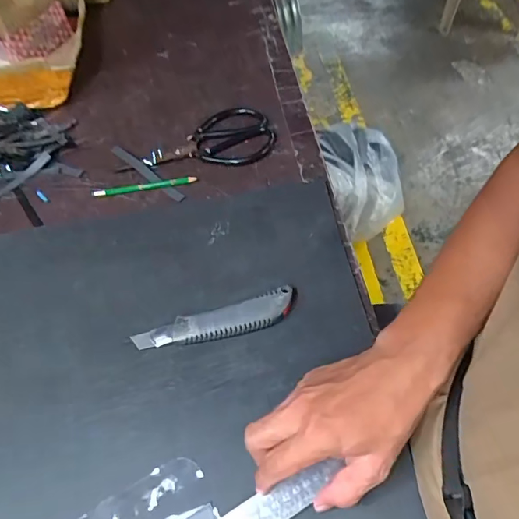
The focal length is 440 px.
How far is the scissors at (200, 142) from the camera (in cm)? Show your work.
Edges: (138, 159), (274, 147)
Actual size parallel to the image plane ≈ 18.8 cm
Apparent size = sqrt((274 - 138)^2 + (159 - 147)^2) = 137 px
Distance = focal length * actual size / apparent size = 440 * 18.8 / 137 = 60.4 cm
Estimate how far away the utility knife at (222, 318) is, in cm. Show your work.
Edges: (135, 346), (294, 300)
Actual size parallel to the image plane ≈ 16.9 cm
Apparent size = sqrt((294 - 135)^2 + (346 - 300)^2) = 166 px
Distance = focal length * actual size / apparent size = 440 * 16.9 / 166 = 44.8 cm
